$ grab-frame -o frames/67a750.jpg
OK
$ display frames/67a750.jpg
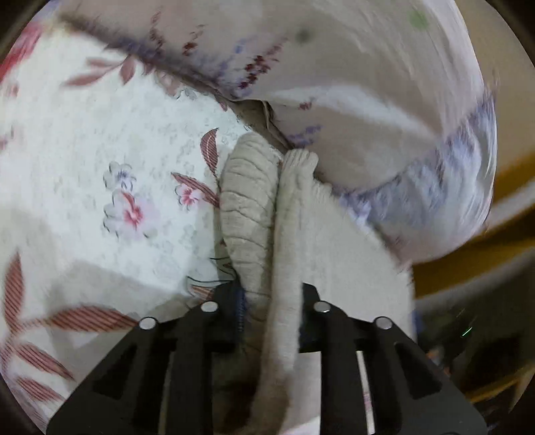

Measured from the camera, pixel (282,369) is 66 millimeters away.
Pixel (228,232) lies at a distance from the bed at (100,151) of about 80 millimeters.
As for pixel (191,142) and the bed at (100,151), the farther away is pixel (191,142).
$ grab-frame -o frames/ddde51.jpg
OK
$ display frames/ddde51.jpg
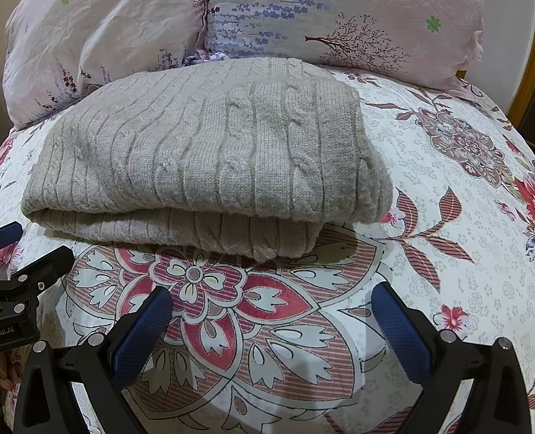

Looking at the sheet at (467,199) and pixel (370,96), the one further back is pixel (370,96).
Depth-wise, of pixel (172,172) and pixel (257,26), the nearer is pixel (172,172).
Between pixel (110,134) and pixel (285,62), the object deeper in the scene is pixel (285,62).
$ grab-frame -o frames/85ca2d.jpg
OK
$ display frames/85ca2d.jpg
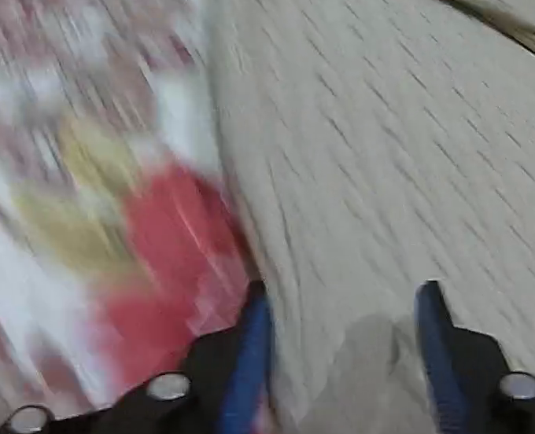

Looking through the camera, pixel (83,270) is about 101 millimeters away.
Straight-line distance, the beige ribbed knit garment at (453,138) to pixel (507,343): 84 millimeters.
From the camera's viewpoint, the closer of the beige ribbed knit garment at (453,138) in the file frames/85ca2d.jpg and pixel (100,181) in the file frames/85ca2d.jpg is pixel (100,181) in the file frames/85ca2d.jpg.
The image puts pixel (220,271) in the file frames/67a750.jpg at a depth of 101 millimeters.
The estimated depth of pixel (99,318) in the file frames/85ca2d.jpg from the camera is 97 millimeters.
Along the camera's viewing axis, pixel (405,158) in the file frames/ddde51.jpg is 164 millimeters out.
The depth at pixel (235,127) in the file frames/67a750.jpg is 152 millimeters.
